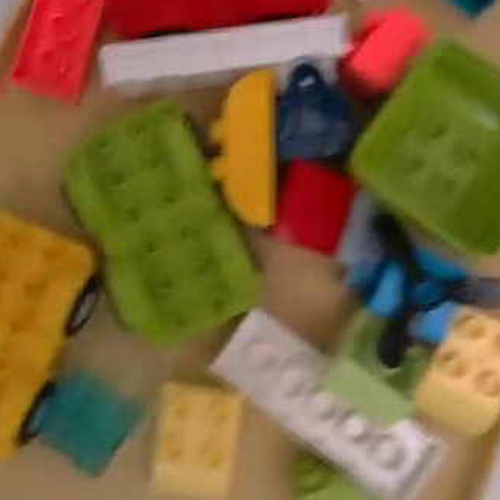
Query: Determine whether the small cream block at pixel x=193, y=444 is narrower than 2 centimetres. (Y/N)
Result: N.
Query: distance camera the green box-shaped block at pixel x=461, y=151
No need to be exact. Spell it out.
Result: Twenty-five centimetres.
